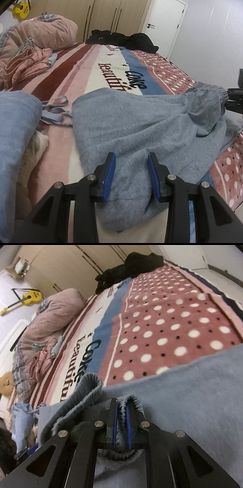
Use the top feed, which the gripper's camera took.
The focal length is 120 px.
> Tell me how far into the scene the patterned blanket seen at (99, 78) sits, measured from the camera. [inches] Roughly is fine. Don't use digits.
Twelve inches.
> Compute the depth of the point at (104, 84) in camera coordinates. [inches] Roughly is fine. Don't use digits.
Eleven inches.
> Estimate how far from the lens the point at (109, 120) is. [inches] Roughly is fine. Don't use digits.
Six inches.
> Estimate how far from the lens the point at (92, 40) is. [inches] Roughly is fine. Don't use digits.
Thirty-four inches.
